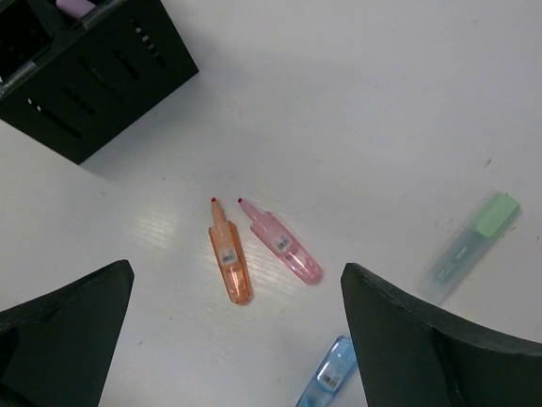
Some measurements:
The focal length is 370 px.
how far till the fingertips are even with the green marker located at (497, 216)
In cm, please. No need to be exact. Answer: Estimated 13 cm.
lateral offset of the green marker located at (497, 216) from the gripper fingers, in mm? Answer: Close to 223 mm right.
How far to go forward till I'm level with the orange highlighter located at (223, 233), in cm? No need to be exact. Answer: 15 cm along the approach axis.
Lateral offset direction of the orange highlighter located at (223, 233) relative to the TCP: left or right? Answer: The orange highlighter located at (223, 233)? left.
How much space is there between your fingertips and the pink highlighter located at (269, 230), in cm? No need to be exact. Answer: Around 22 cm, I'd say.
